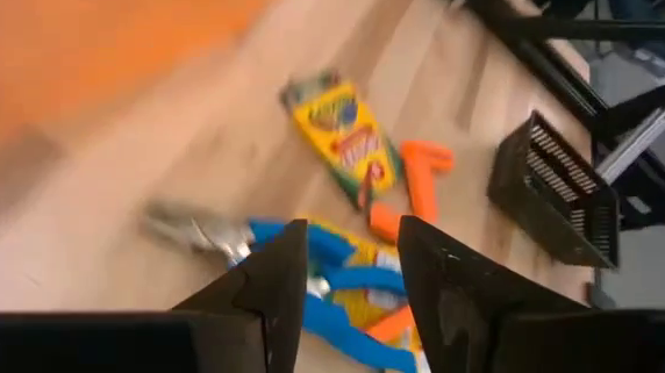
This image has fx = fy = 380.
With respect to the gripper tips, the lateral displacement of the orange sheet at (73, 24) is 17.1 cm to the left.
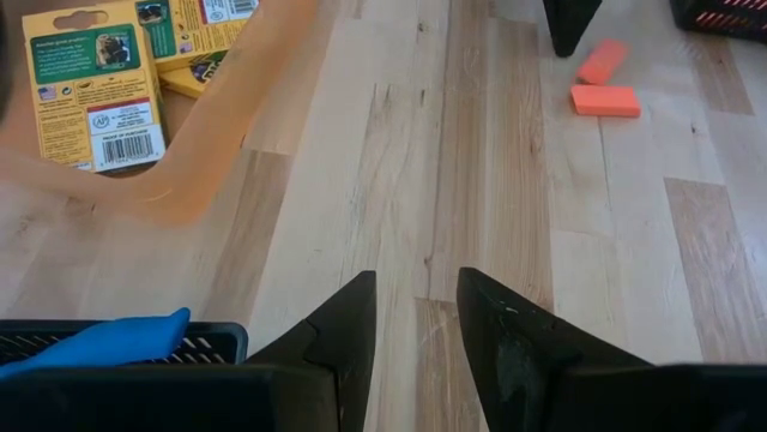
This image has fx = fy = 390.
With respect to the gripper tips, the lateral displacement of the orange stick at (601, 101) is 15.3 cm to the right.
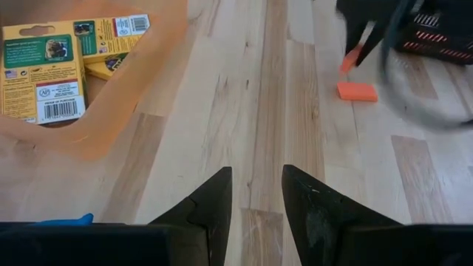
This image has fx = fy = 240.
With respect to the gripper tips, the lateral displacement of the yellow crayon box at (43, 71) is 21.1 cm to the left.
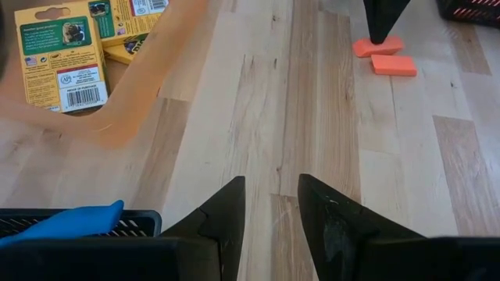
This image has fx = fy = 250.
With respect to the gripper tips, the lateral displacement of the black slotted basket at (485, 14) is 29.9 cm to the right.
